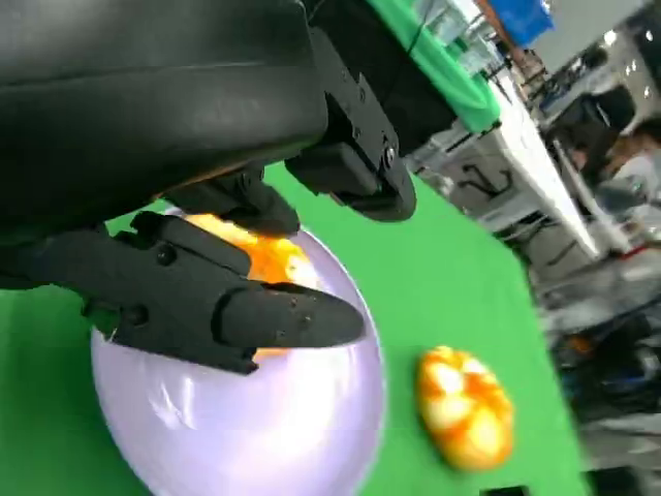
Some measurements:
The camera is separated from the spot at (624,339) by 239.7 cm.
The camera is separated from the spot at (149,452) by 17.8 cm.
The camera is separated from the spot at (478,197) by 312.9 cm.
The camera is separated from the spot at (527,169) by 101.5 cm.
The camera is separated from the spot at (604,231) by 240.9 cm.
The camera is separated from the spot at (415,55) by 77.5 cm.
